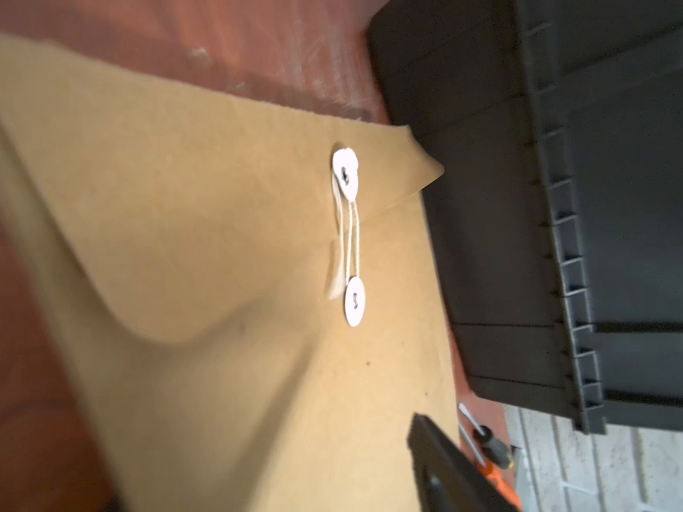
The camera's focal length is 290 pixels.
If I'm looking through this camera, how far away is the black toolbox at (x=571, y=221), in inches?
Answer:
8.7 in
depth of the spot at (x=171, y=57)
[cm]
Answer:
10.1 cm
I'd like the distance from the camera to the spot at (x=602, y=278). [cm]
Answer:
23.0 cm
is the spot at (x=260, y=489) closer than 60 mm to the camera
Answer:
No
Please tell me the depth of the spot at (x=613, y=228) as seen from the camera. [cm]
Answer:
21.5 cm
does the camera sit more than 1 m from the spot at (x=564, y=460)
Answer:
No
